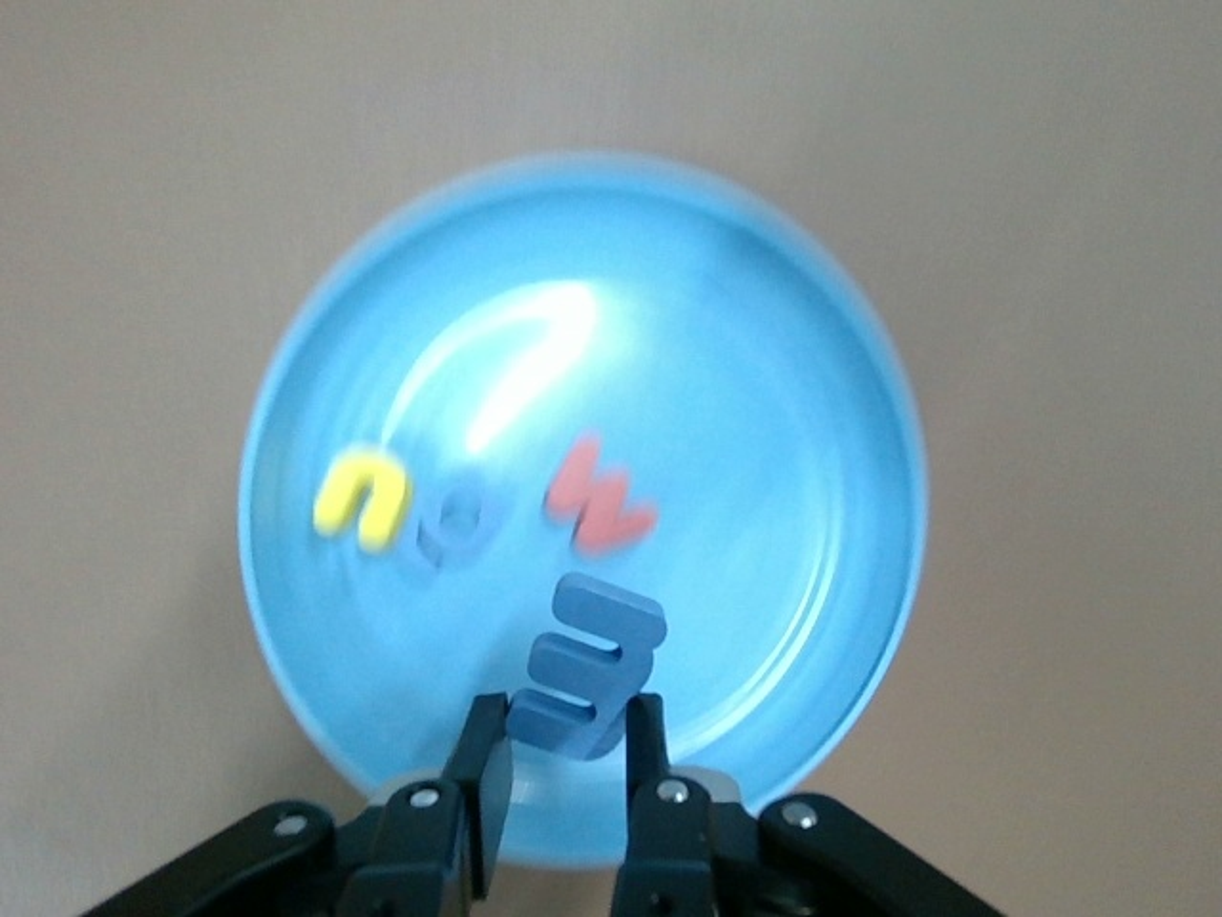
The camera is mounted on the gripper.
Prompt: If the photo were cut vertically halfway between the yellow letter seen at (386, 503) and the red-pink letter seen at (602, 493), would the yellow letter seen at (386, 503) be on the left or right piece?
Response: left

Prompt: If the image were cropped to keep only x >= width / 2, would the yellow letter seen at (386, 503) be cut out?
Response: yes

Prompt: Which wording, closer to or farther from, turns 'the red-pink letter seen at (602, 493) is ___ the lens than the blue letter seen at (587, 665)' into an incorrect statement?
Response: closer to

